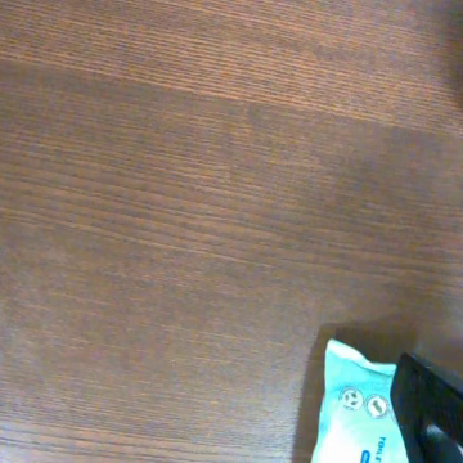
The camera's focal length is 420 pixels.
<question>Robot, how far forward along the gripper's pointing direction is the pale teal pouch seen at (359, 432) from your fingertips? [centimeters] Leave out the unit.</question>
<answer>11.3</answer>
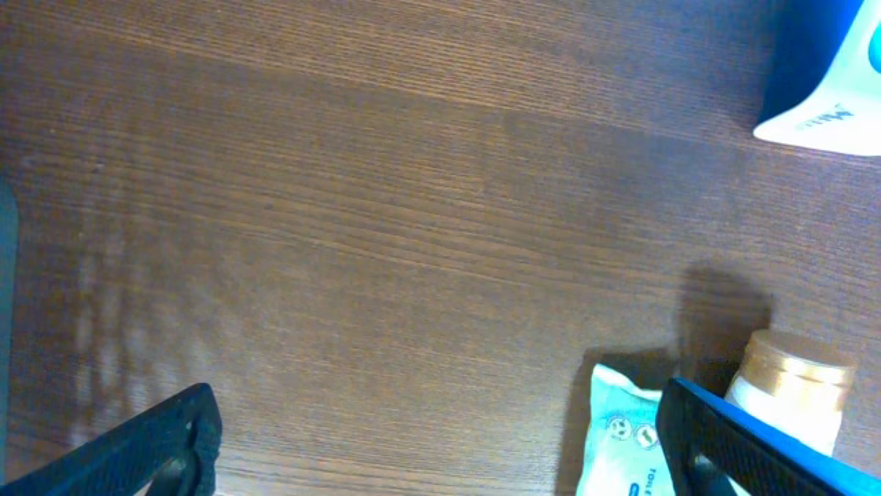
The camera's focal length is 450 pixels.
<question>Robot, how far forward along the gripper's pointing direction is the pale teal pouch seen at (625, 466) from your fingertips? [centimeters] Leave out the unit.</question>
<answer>11.4</answer>
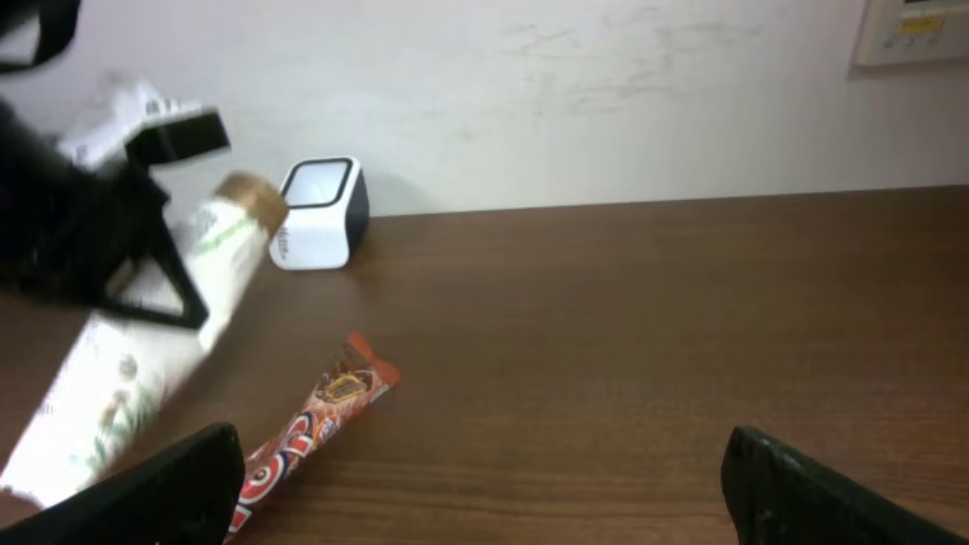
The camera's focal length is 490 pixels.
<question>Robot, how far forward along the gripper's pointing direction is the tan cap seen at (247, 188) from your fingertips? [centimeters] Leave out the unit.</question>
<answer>23.9</answer>
